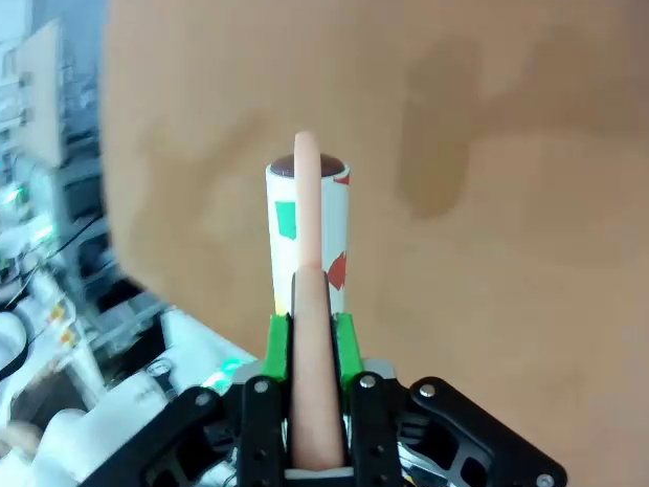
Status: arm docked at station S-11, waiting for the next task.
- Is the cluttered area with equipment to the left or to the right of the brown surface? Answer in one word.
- Left
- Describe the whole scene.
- A black gripper with green parts reaches over a plain brown surface, with a long skin-coloured piece along its middle. Just beyond it is a white cylinder with coloured patches and a dark brown top. Blurry equipment and white objects clutter the area on the left.
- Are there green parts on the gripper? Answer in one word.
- Yes
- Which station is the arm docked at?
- The arm is docked at station S-11.
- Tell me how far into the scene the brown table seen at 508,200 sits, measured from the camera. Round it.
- Close to 27 centimetres.
